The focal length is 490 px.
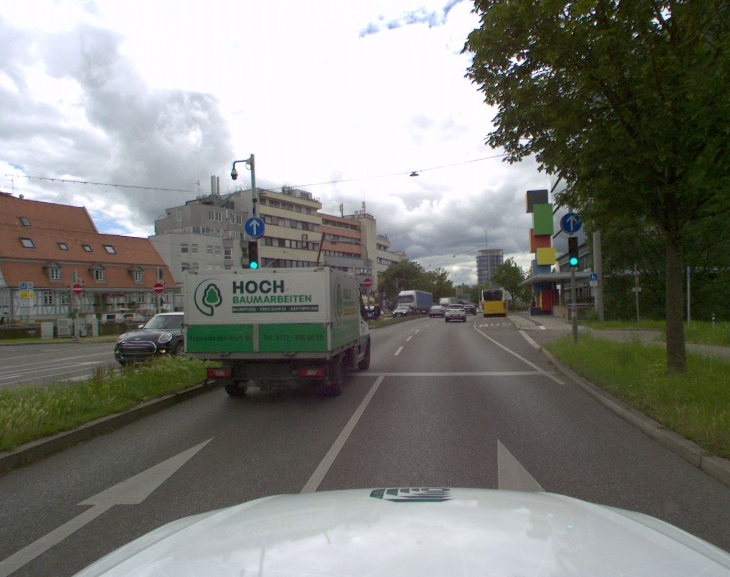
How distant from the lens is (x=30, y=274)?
173ft

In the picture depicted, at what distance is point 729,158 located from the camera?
7.42 metres

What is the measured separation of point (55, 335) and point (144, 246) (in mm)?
34302

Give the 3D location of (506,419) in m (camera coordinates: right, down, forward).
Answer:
(1.90, 1.72, 6.34)

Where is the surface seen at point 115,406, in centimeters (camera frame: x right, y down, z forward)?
(-341, 161, 702)

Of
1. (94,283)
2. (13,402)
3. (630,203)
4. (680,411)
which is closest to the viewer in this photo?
(680,411)

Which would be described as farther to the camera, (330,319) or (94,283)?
(94,283)

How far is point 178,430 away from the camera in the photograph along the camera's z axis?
637cm

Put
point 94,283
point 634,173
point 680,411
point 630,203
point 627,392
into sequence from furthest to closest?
1. point 94,283
2. point 630,203
3. point 634,173
4. point 627,392
5. point 680,411

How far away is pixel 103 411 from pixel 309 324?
9.61 ft

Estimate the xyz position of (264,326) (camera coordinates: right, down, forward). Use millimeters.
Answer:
(-1292, 500, 6545)

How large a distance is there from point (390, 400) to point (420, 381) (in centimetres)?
188

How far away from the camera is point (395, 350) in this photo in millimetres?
16183

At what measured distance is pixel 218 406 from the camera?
25.2 ft

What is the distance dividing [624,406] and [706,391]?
101 centimetres

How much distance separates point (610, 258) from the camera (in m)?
29.0

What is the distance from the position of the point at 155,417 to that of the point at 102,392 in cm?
103

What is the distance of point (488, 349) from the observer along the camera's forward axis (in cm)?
1554

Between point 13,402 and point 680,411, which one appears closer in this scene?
point 680,411

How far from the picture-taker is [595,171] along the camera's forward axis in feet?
26.1

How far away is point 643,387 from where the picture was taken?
6.76 meters

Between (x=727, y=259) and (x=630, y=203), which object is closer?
(x=630, y=203)

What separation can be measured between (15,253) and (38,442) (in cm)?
5785
